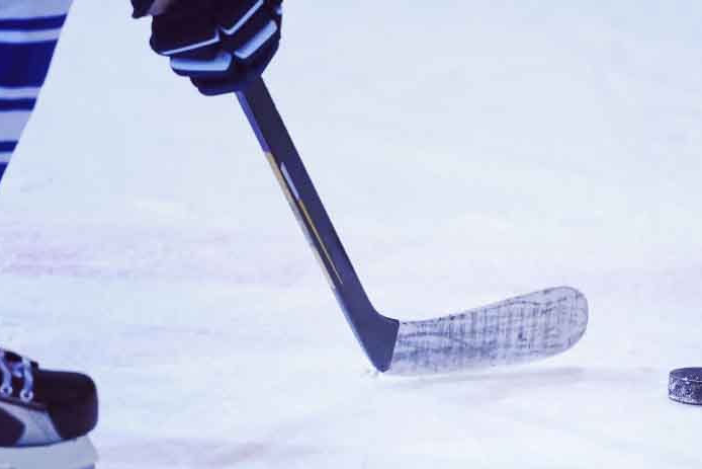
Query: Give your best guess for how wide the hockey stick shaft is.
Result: 0.03 m
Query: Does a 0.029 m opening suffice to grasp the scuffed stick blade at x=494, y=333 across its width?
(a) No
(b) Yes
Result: a
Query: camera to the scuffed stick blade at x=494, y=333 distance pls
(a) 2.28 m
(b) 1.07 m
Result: a
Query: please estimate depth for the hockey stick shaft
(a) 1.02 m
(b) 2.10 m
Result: b
